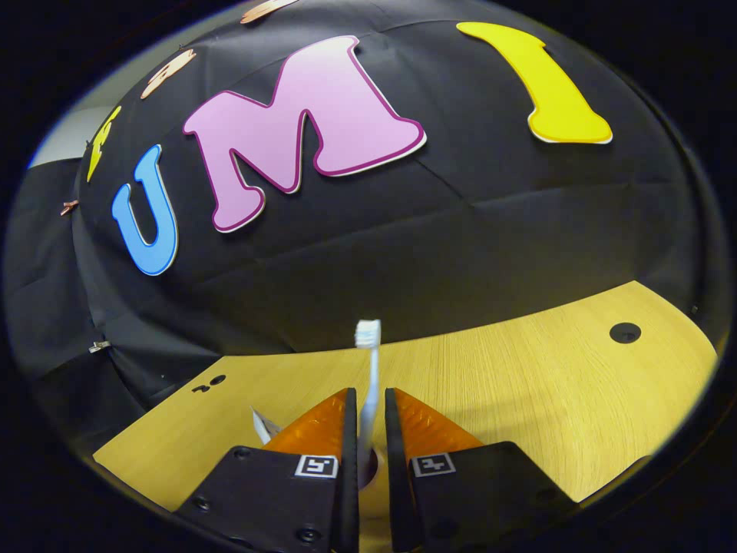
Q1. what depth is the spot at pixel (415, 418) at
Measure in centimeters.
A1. roughly 9.5 cm

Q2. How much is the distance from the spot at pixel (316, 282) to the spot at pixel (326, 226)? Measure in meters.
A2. roughly 0.107 m

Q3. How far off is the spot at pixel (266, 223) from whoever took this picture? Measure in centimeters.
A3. roughly 34.1 cm

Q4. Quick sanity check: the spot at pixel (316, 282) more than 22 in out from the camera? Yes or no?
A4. no

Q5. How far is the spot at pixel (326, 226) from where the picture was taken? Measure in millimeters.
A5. roughly 331 mm

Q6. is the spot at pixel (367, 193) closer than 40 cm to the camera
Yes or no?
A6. yes

